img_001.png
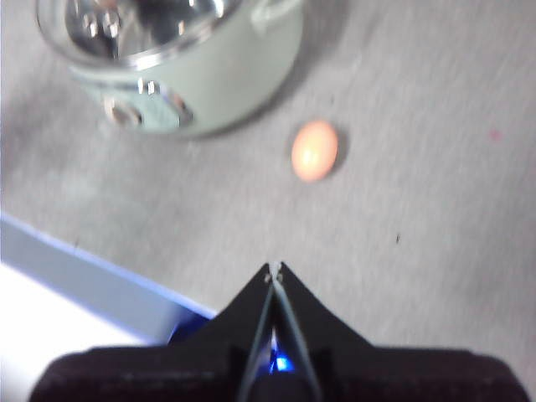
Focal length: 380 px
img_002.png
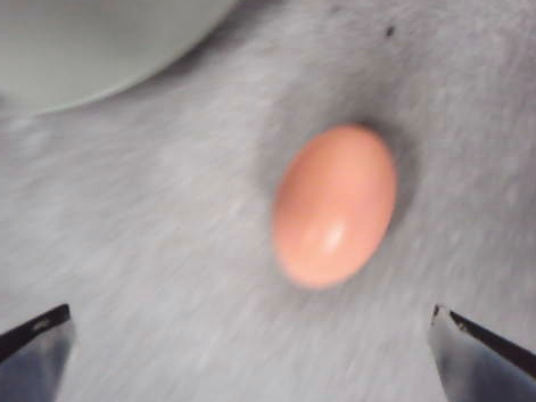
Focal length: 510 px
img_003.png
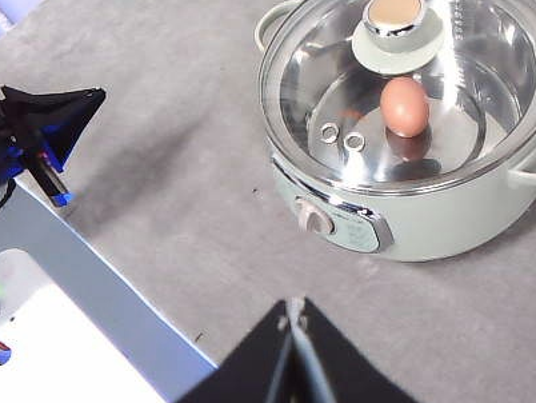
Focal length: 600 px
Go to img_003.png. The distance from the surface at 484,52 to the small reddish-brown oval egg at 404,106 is 4 in.
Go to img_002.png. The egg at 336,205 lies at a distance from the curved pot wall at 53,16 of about 4 in.
